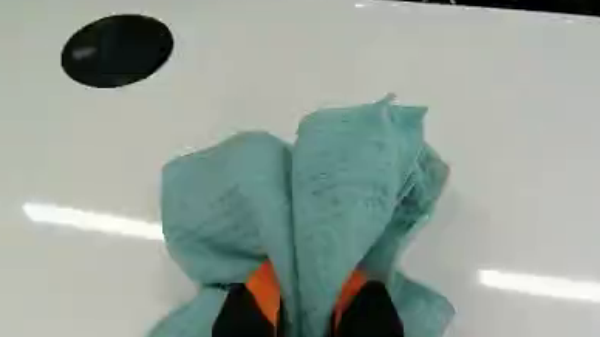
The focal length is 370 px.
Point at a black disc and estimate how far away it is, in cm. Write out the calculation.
Pixel: (118, 50)
Edges: (62, 51), (170, 51)
Span in the image = 170 - 62 = 108 px
Actual span ≈ 8.7 cm
Depth = focal length · actual span / span in the image = 370 · 8.7 / 108 = 29.8 cm
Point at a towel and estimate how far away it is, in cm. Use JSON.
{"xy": [328, 204], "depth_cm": 16.5}
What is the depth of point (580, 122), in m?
0.26
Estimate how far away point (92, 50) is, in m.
0.29
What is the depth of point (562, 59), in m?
0.30
